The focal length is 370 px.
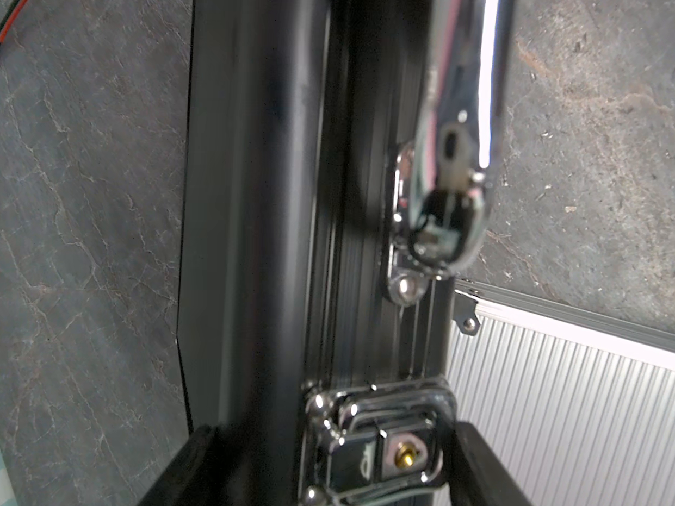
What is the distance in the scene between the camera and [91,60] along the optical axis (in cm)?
30.4

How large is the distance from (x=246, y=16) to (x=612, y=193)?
0.830 feet

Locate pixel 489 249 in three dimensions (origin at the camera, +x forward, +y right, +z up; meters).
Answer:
(0.250, 0.104, 0.002)

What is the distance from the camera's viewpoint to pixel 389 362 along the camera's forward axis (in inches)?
3.11

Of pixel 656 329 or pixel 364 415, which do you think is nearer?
pixel 364 415

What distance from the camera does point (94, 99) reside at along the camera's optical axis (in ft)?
1.005

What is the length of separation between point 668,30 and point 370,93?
0.263 metres

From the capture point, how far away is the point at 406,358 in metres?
0.080

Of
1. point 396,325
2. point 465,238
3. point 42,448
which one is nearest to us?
point 465,238

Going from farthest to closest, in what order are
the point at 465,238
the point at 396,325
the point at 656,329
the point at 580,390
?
the point at 656,329 → the point at 580,390 → the point at 396,325 → the point at 465,238

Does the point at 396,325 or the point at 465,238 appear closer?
the point at 465,238

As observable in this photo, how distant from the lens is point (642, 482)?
0.615 ft

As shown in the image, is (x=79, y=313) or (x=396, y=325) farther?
(x=79, y=313)

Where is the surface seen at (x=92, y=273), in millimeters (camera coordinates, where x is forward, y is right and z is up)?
(322, -216, -17)

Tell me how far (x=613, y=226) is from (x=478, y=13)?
24.5cm

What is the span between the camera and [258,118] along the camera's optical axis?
6.6 centimetres

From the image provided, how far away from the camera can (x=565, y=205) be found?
238 mm

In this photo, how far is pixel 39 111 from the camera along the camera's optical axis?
0.319m

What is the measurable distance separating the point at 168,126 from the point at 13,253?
0.197m

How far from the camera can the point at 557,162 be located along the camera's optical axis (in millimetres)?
236

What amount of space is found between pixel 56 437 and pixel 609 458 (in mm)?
436

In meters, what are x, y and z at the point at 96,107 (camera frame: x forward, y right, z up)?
(0.306, -0.206, 0.117)
